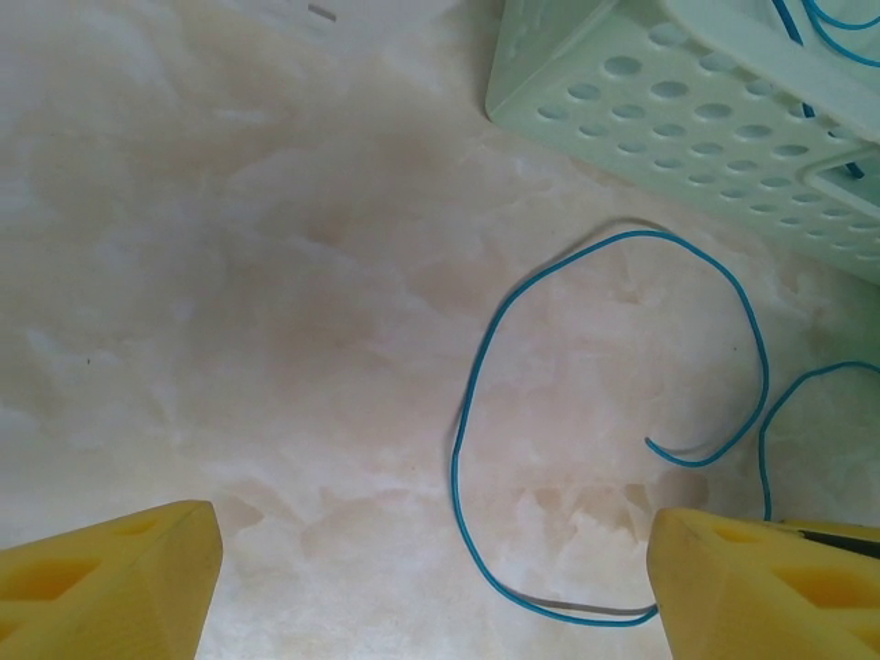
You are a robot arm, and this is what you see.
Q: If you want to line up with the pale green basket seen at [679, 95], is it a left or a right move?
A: Right
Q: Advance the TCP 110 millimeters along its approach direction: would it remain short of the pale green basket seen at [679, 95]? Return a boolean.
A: False
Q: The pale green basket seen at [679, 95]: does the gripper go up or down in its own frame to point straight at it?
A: Up
